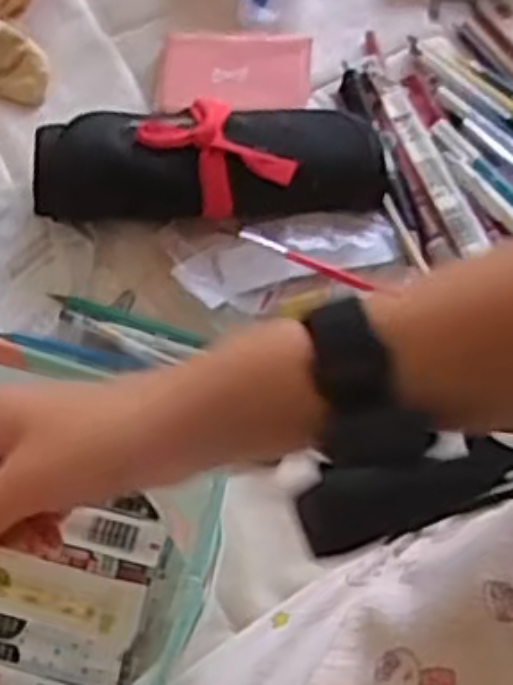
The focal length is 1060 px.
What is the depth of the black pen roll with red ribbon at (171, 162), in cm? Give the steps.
Edges: (33, 168), (386, 160)
True size ≈ 21.8 cm
Apparent size = √((386 − 33)² + (168 − 160)²) = 353 px
Distance = focal length × true size / apparent size = 1060 × 21.8 / 353 = 65.5 cm
